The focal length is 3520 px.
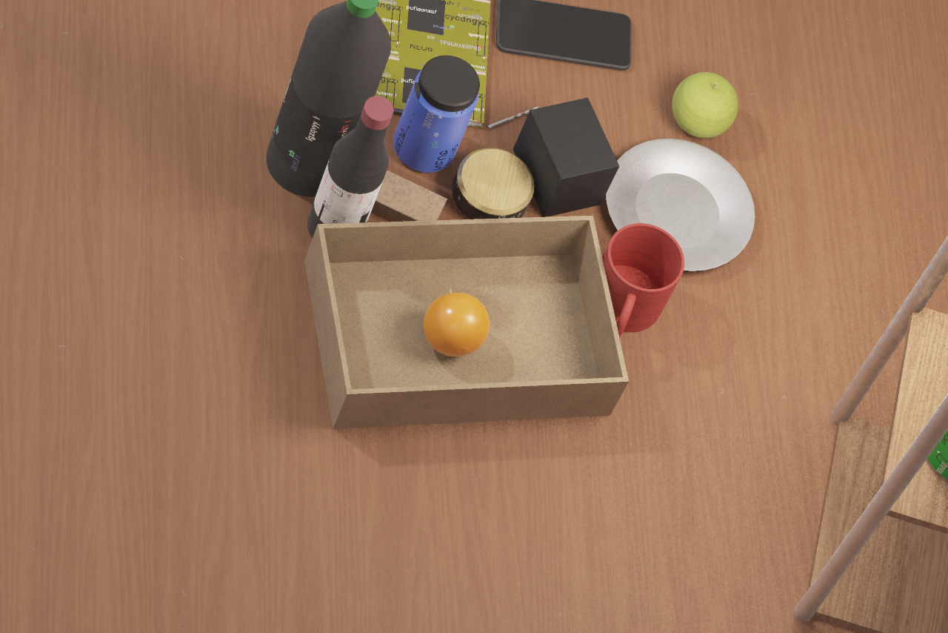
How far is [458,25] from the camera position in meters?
3.896

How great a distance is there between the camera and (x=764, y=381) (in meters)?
3.767

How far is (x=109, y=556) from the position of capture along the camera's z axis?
3489mm

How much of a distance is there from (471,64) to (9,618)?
2.792 ft

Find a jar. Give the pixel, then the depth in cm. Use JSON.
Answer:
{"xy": [436, 113], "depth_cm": 370.0}

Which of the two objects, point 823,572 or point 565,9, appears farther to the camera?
point 565,9

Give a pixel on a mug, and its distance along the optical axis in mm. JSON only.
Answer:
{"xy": [641, 274], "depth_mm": 3794}

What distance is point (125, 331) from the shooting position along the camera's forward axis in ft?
11.874

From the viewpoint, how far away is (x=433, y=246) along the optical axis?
146.46 inches

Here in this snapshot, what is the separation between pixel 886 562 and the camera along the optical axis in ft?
12.061

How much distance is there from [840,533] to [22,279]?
0.889 m

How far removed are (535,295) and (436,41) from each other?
326mm

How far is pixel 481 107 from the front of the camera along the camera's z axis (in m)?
3.848

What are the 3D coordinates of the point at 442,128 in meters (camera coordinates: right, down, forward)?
(-0.033, -0.198, 3.720)

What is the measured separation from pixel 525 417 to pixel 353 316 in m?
0.208

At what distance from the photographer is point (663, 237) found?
3.732 metres

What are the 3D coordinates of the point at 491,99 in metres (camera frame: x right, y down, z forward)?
(0.019, -0.238, 3.869)
